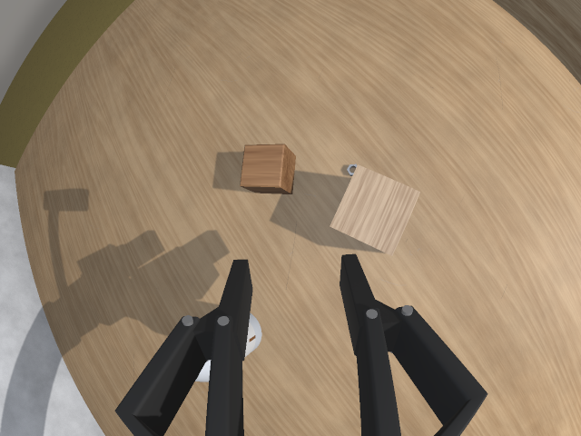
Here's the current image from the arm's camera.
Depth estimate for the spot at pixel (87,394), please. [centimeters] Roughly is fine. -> The spot at pixel (87,394) sits about 34 cm away.
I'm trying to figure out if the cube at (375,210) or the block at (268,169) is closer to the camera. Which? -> The cube sits closer.
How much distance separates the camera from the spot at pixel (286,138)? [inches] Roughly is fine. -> 11 in or so.
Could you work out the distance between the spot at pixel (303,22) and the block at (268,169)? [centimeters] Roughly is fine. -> It comes to 19 cm.
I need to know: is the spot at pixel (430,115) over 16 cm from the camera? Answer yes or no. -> Yes.
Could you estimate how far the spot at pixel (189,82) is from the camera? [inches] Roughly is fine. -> I'd say 12 in.
